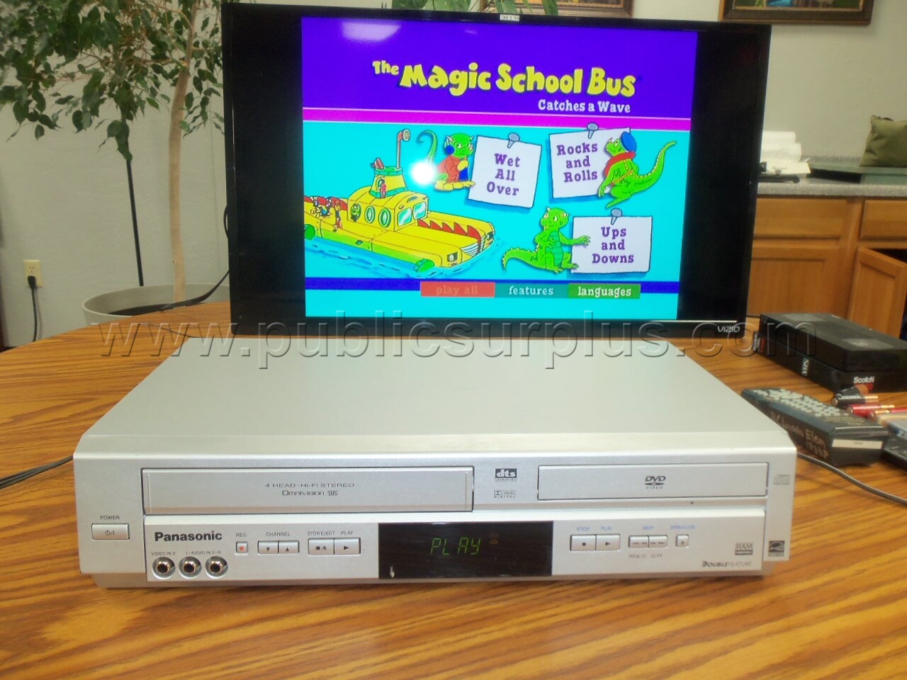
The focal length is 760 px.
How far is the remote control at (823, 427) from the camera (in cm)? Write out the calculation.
Edges: (742, 396), (882, 451)
True size across the line of sight ~ 14.8 cm
Apparent size = sqrt((882 - 742)**2 + (451 - 396)**2) = 150 px
Depth = focal length * true size / apparent size = 760 * 14.8 / 150 = 75.0 cm
